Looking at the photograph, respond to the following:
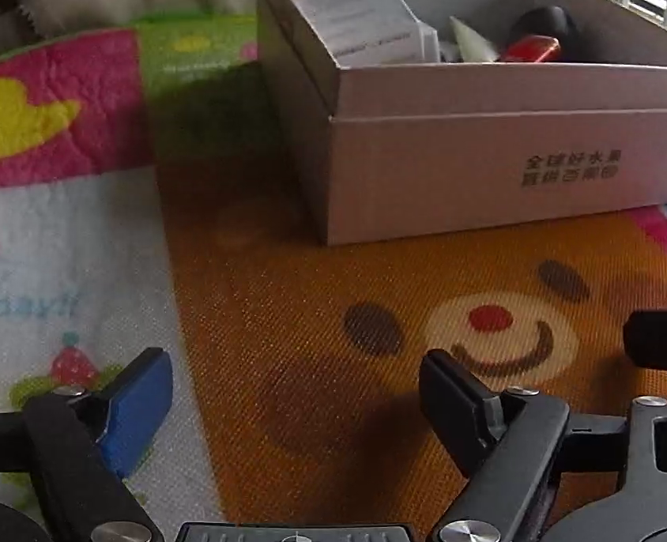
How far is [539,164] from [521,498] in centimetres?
16.4

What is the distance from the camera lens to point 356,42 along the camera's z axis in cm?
26.8

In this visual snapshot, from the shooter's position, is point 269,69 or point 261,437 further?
point 269,69

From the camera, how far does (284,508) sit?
0.136m

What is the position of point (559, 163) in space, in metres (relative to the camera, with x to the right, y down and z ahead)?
(0.087, -0.040, 0.212)

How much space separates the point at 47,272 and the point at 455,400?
5.90 inches

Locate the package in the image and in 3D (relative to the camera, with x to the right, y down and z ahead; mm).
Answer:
(356, 9), at (13, -133, 282)

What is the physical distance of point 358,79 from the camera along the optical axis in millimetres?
175

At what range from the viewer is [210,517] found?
133 millimetres

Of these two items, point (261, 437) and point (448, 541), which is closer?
point (448, 541)

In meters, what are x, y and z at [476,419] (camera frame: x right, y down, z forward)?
(0.027, 0.028, 0.107)

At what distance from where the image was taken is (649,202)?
0.789 feet

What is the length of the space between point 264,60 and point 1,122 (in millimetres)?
154

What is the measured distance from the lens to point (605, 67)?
0.193 meters

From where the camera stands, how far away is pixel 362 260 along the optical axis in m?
0.209

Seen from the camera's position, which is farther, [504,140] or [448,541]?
[504,140]

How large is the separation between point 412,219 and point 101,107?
0.626ft

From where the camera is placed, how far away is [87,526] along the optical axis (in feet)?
0.205
